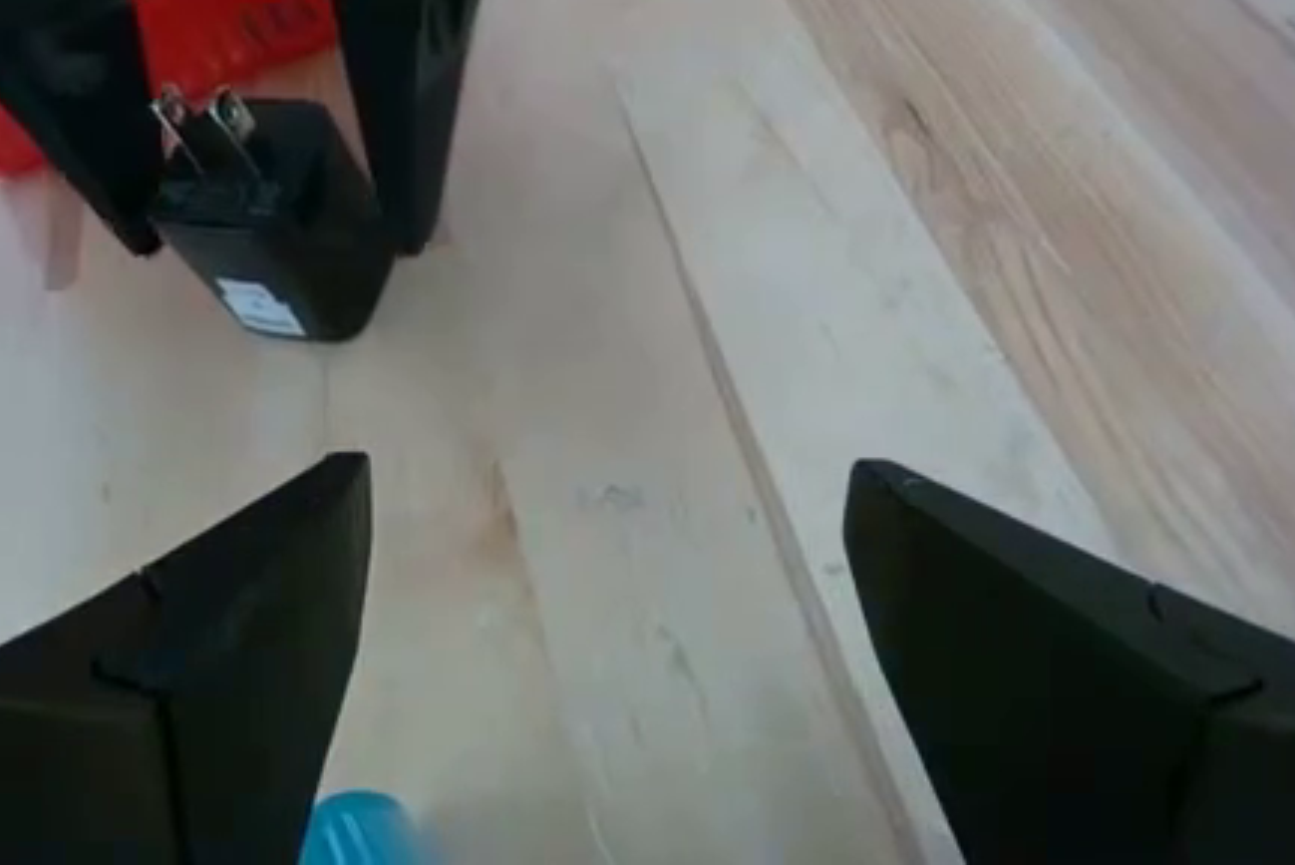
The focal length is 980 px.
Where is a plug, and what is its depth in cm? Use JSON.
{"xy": [267, 237], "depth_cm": 17.2}
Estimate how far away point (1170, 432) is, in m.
0.150
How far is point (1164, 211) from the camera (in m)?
0.170
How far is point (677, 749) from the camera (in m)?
0.143
